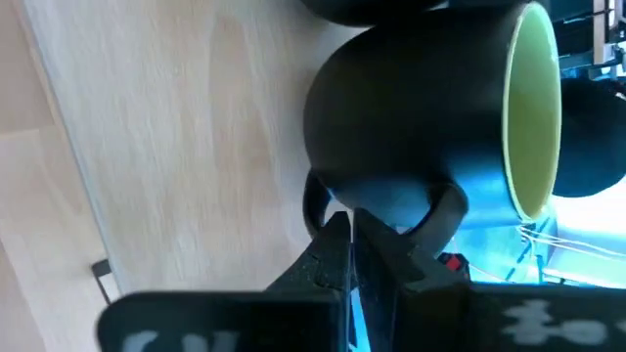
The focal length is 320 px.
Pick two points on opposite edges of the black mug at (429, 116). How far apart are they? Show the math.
Physical span ≈ 12.8 cm
Edge pixels: (304, 119), (560, 113)
Apparent span = √((560 - 304)² + (119 - 113)²) = 256 px
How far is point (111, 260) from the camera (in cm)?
12.3
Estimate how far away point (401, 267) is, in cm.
6.7
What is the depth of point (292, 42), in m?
0.179
